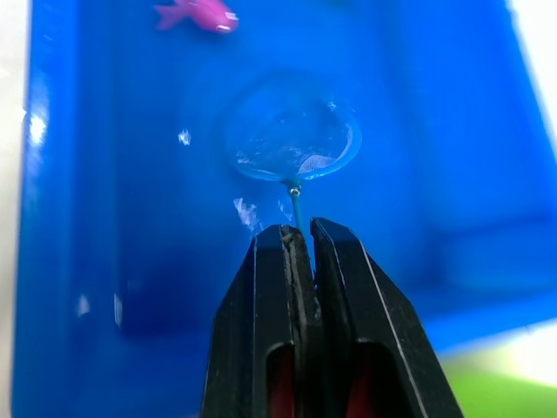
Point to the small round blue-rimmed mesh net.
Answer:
[292,144]

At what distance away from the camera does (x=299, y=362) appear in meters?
0.061

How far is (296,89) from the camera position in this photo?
0.567ft

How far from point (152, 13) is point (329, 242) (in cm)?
14.6

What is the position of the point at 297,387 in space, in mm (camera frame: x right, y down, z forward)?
(3, 32, 60)

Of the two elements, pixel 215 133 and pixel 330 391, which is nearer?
pixel 330 391

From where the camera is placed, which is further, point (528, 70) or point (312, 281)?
point (528, 70)

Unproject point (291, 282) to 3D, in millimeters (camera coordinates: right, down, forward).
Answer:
(3, 15, 69)

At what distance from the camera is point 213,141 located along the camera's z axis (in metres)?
0.159

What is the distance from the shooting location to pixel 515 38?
6.12 inches

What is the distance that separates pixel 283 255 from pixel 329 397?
0.091 feet

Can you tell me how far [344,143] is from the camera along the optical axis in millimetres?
172

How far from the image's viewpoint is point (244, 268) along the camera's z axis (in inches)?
2.83

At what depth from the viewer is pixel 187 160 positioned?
15.4cm

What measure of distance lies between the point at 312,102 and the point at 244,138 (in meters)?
0.042

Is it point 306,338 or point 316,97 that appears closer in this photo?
point 306,338

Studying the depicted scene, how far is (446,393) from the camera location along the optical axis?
0.053 metres
